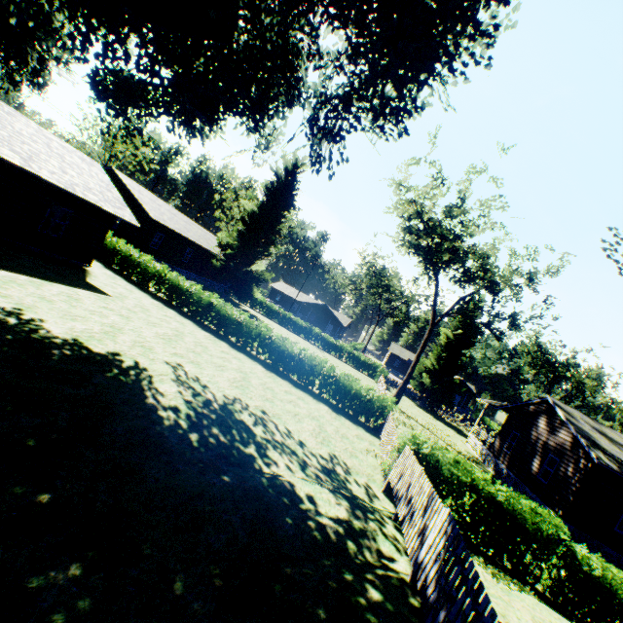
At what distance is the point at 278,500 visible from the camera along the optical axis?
21.3 ft

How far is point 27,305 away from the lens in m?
9.85

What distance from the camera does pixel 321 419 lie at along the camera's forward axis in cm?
1439

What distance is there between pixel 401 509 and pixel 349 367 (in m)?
32.8

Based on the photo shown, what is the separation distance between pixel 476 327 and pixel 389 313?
3227 cm

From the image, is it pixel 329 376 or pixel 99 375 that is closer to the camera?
pixel 99 375

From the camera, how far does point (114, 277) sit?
1936 centimetres

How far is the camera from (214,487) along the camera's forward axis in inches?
231

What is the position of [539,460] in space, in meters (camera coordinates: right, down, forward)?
(13.88, 9.08, 18.94)

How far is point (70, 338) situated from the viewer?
9.27 metres

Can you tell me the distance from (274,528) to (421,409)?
3637 centimetres

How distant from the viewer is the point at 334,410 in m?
16.9

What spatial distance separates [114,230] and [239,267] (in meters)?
14.3

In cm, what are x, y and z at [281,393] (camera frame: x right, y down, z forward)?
(-142, 393, 1487)

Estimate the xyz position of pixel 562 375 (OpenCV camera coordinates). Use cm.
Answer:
(4225, 1075, 5250)

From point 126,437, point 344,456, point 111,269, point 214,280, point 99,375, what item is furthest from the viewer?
point 214,280

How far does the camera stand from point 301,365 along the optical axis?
59.5ft

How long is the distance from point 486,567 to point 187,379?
10.3 metres

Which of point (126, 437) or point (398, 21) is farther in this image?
point (398, 21)

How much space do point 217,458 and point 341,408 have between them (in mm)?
11067

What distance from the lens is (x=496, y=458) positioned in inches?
923

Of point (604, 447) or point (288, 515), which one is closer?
point (288, 515)

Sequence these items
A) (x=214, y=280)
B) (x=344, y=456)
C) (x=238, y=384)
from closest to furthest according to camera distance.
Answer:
(x=344, y=456), (x=238, y=384), (x=214, y=280)
